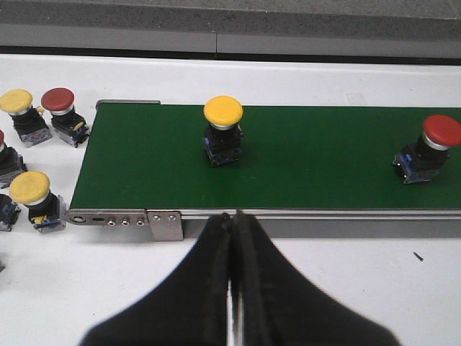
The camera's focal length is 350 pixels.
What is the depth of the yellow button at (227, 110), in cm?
33.2
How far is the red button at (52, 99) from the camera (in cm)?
40.5
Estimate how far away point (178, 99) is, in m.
0.544
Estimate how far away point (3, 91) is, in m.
0.533
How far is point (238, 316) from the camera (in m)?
0.107
